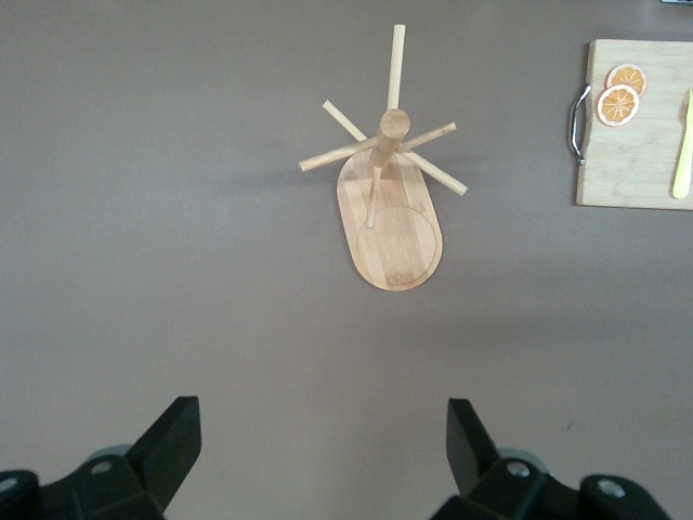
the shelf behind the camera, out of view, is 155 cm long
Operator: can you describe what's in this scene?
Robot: a wooden stand with several pegs sticking out of a central post sits on a plain grey surface. off to the right there's a light wooden board with a metal handle, two citrus slices and a pale yellow knife-like utensil on it. two black gripper fingers poke in from the bottom.
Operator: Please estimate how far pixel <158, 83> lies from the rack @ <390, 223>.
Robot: That's roughly 40.0 centimetres.
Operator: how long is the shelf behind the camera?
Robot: 155 cm
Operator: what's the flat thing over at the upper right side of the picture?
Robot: it's a light wooden board, like a cutting board, with a metal handle.
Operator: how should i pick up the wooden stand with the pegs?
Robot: grip the central post, between the pegs
